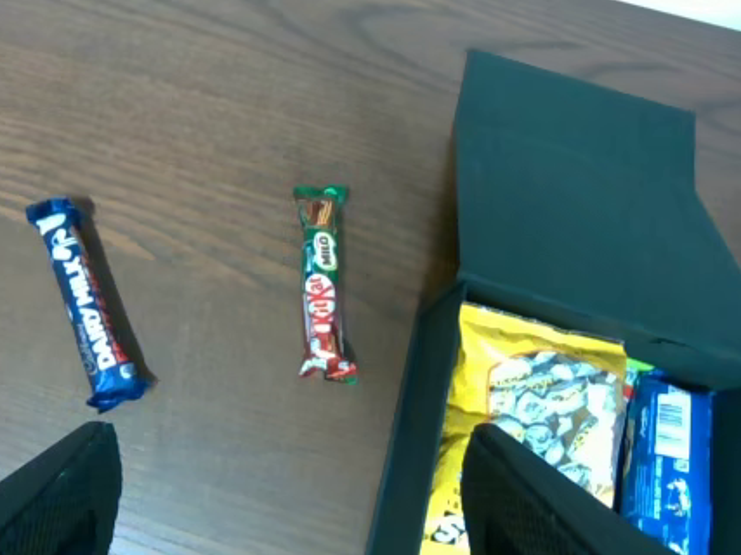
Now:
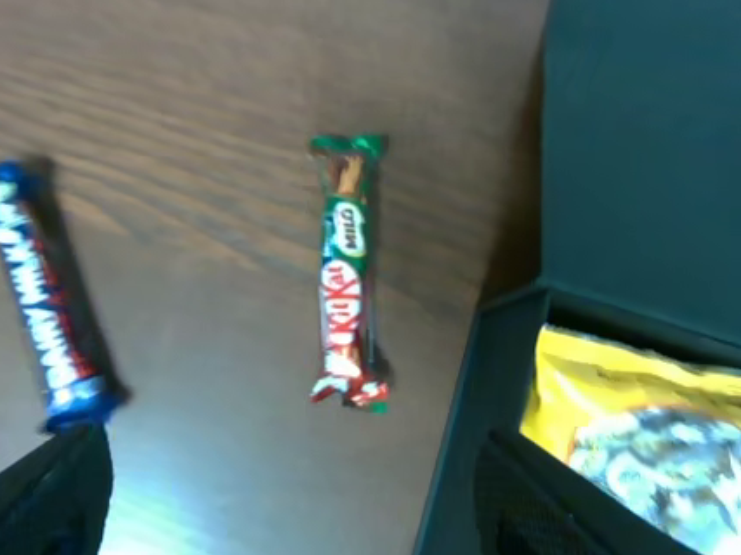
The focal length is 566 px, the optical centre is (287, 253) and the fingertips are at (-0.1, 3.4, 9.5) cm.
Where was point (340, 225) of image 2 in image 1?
[318, 248]
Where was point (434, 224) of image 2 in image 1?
[383, 251]
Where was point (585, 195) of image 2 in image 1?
[487, 222]
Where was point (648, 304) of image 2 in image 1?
[530, 288]
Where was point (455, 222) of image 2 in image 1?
[398, 250]
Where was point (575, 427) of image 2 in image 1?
[489, 371]
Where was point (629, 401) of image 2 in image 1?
[522, 349]
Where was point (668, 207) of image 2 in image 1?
[541, 230]
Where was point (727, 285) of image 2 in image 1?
[579, 278]
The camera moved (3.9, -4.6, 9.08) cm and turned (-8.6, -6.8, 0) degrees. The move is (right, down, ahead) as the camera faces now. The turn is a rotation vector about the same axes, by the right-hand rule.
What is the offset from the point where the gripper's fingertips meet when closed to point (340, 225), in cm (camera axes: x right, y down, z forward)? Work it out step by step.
Same point in image 1: (318, 248)
Lens distortion: small
Corrected for the turn = (318, 248) rotated by (8.6, 6.8, 0) degrees = (387, 162)
Parallax in y = 162 - 225 = -63 px
Pixels from centre = 162 - 253 = -91 px
Depth = (focal length * move down - pixels from centre * move ahead) / parallax = (566 * (-4.6) - (-91) * 9.08) / (-63) = (-2603.6 - (-826.28)) / (-63) = -1777.32 / (-63) = 28.2 cm
Right of the camera = (x - centre x) * depth / focal length = (340 - 287) * 28.2 / 566 = 2.6 cm
Down from the camera = (y - centre y) * depth / focal length = (225 - 253) * 28.2 / 566 = -1.4 cm
From the fingertips = (right, down, depth) - fingertips = (2.6, -1.4, 28.2) - (-0.1, 3.4, 9.5) = (2.7, -4.8, 18.7) cm
Is that point where the fingertips would close? no
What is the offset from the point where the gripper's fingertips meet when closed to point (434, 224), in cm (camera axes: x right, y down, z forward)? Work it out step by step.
Same point in image 1: (383, 251)
Lens distortion: small
Corrected for the turn = (383, 251) rotated by (8.6, 6.8, 0) degrees = (456, 164)
Parallax in y = 164 - 224 = -60 px
Pixels from centre = 164 - 253 = -89 px
Depth = (focal length * move down - pixels from centre * move ahead) / parallax = (566 * (-4.6) - (-89) * 9.08) / (-60) = (-2603.6 - (-808.12)) / (-60) = -1795.48 / (-60) = 29.9 cm
Right of the camera = (x - centre x) * depth / focal length = (434 - 287) * 29.9 / 566 = 7.8 cm
Down from the camera = (y - centre y) * depth / focal length = (224 - 253) * 29.9 / 566 = -1.5 cm
From the fingertips = (right, down, depth) - fingertips = (7.8, -1.5, 29.9) - (-0.1, 3.4, 9.5) = (7.9, -4.9, 20.4) cm
Is that point where the fingertips would close? no
